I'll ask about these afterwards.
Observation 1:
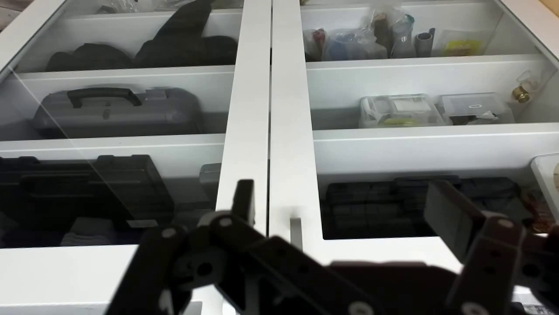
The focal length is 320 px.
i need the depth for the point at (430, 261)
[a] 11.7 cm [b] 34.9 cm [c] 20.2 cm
b
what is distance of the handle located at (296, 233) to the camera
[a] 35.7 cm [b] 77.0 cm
a
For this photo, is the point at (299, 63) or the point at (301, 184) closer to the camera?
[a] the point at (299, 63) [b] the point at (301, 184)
b
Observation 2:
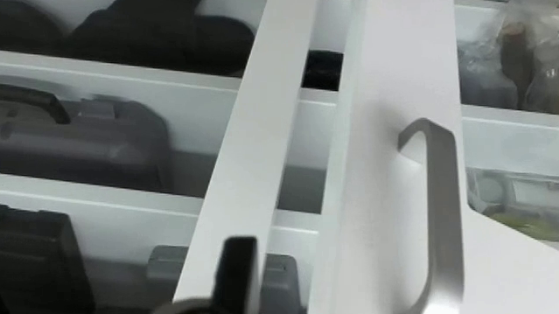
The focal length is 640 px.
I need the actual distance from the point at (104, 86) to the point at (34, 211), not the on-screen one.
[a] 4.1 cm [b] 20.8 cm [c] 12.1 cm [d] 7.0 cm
b
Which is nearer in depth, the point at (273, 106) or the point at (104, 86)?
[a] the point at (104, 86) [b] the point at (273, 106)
b
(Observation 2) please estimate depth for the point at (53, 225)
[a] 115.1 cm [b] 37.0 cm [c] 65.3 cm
c
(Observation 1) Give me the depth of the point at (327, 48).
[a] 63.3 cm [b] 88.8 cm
b
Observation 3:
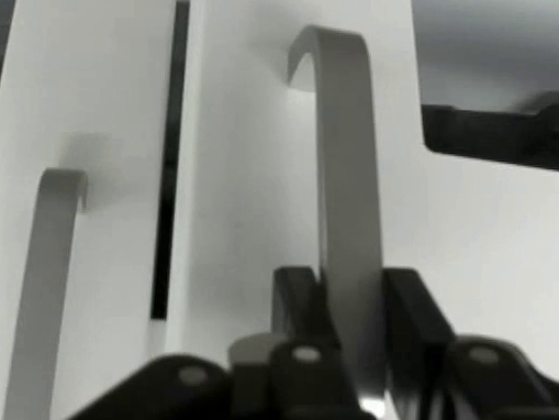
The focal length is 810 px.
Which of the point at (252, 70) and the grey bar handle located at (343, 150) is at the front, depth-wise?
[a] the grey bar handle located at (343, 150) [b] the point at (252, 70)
a
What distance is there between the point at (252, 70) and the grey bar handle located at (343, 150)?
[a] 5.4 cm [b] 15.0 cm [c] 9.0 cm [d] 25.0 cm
a
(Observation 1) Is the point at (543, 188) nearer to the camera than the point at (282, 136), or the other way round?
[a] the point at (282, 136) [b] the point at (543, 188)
a
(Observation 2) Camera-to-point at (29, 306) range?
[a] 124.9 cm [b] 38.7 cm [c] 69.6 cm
c
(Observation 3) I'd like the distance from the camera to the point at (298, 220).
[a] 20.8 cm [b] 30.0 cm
a
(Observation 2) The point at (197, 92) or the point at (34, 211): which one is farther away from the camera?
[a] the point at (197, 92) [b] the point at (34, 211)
a
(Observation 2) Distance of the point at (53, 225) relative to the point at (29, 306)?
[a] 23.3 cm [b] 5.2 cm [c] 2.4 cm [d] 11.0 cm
d
